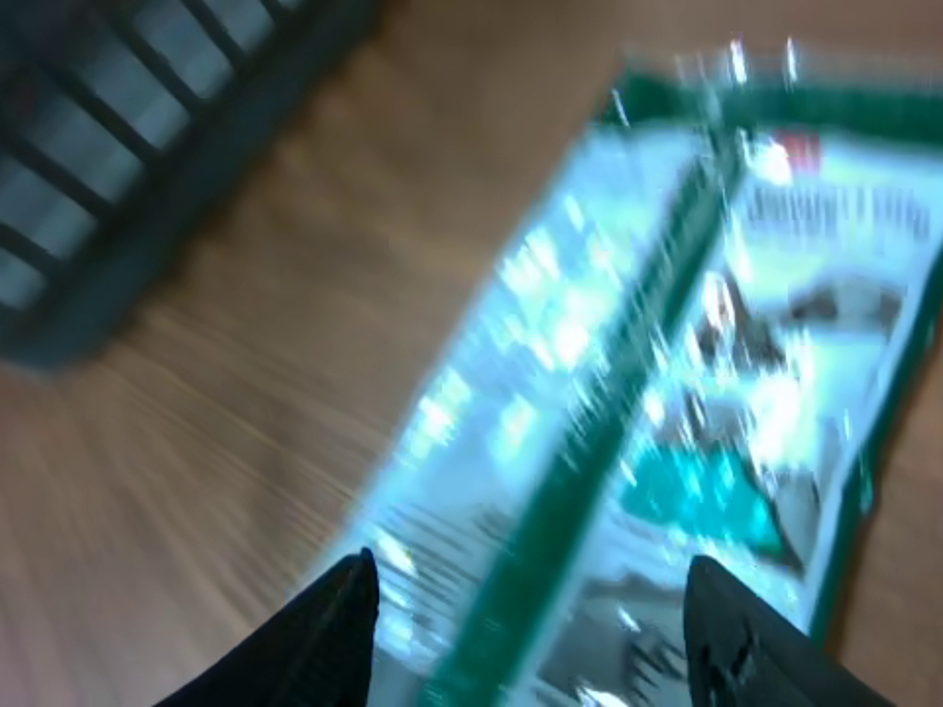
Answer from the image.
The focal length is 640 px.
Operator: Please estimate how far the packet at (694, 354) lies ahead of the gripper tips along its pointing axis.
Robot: 9.7 centimeters
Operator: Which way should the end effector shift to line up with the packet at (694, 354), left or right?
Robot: right
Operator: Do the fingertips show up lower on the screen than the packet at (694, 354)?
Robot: yes
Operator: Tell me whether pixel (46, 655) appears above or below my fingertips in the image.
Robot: below
